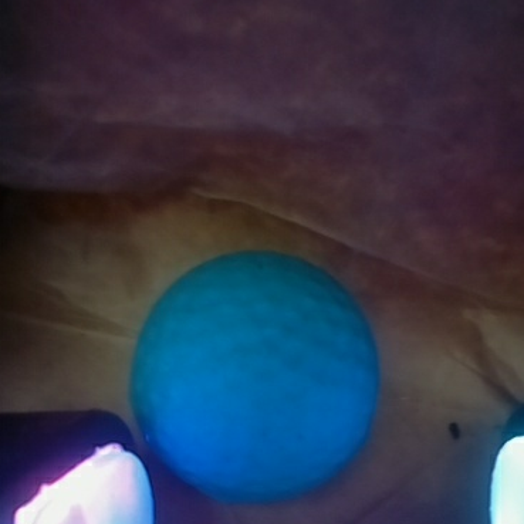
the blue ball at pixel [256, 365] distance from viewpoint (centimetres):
7
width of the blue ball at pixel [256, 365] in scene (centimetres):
4
